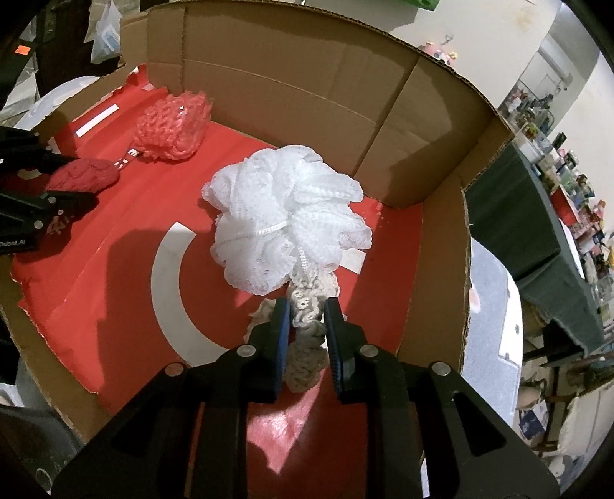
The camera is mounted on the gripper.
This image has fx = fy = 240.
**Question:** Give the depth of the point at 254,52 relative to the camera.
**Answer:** Roughly 14.5 cm.

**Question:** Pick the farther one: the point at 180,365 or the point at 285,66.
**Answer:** The point at 285,66.

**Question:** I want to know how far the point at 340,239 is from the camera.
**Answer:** Roughly 13.1 cm.

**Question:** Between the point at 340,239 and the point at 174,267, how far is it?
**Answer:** Roughly 10.7 cm.

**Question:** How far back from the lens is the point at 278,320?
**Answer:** Roughly 9.7 cm.

